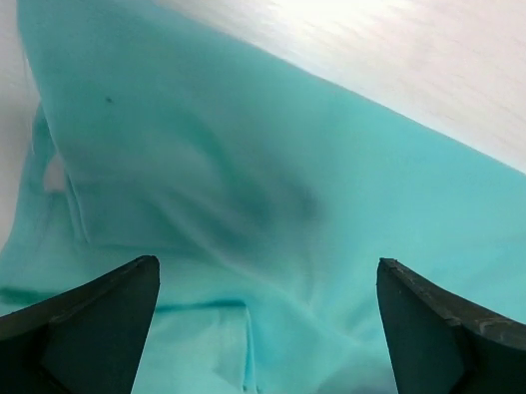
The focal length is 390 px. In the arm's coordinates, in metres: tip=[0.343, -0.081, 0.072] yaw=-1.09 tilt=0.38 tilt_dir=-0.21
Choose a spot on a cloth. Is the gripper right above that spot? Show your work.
Cloth: pixel (213, 159)
Spot straight below the gripper: (239, 186)
Gap right in the image ≈ -0.012 m
Gap up in the image ≈ 0.016 m
Image right, in the arm's axes = (cos(yaw), sin(yaw)) = (cos(-1.09), sin(-1.09)) = (0.462, -0.887)
Image up, in the arm's axes = (-sin(yaw), cos(yaw)) = (0.887, 0.462)
Move = gap right × image right + gap up × image up = -0.012 × (0.462, -0.887) + 0.016 × (0.887, 0.462) = (0.009, 0.018) m
Goal = tip + move = (0.343, -0.081) + (0.009, 0.018) = (0.352, -0.063) m
Length of the move = √(0.009² + 0.018²) = 0.02012 m
Lined up (within 0.02 m)? 0.02012 ≥ 0.02, so no
